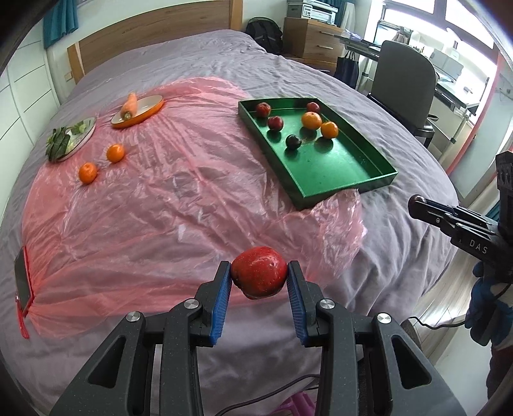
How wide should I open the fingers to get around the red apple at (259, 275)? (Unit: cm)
I'd say 3.0 cm.
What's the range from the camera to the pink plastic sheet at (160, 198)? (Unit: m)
Roughly 0.264 m.
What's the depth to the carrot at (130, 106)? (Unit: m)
About 0.389 m.
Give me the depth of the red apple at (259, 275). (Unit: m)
Somewhere near 0.101 m.
